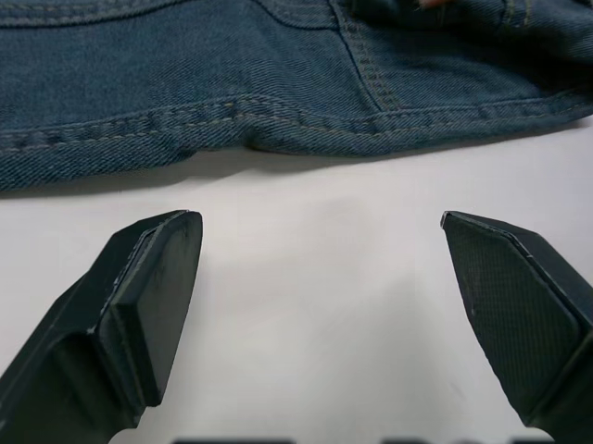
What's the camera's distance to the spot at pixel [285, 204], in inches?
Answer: around 5.3 inches
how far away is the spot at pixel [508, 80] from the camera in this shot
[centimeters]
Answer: around 18.1 centimeters
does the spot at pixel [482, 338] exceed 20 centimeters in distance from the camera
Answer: nope
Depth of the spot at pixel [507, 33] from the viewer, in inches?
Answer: around 6.7 inches
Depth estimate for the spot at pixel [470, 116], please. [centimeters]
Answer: around 16.4 centimeters
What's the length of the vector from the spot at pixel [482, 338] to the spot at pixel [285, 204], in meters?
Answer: around 0.077 meters
